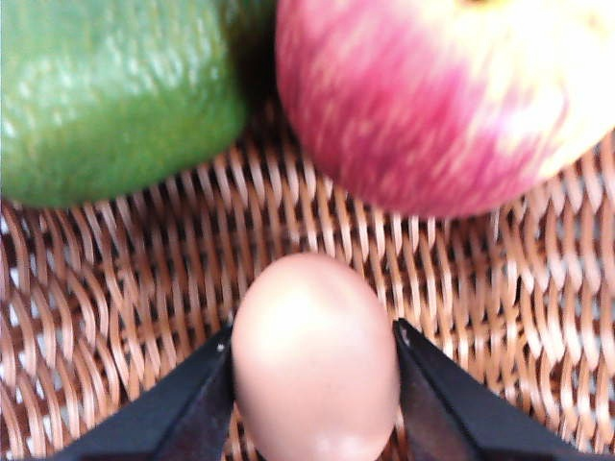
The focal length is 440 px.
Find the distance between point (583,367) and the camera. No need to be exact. 13 cm
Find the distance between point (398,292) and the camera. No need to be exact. 14 cm
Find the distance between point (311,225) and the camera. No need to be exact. 14 cm
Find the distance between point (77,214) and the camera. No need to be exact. 13 cm
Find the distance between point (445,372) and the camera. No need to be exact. 10 cm
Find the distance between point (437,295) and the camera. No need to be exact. 14 cm
